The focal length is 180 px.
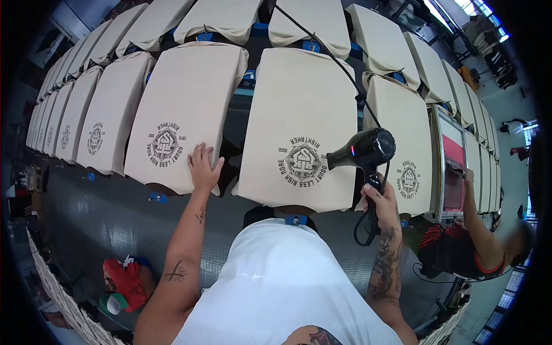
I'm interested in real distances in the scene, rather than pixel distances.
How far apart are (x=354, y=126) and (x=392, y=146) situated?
0.320 metres

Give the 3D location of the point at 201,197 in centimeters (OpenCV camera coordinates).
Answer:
(-20.8, 7.0, 48.0)

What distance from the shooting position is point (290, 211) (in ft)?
1.953

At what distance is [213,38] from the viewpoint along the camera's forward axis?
0.614m

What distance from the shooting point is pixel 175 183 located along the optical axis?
1.858 feet

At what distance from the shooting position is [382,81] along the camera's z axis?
639 mm

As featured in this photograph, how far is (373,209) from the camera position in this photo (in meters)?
0.358

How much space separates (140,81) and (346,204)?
1.069 m

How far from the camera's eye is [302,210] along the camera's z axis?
59.7 centimetres

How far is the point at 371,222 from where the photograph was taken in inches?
14.27

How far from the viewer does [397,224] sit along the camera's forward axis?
0.988 ft

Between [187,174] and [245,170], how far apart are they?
20.8cm

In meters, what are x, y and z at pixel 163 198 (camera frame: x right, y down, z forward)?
(-0.405, 0.093, 0.558)

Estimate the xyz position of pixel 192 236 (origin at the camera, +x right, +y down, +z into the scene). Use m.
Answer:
(-0.201, 0.155, 0.386)

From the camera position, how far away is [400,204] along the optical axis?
0.606 meters
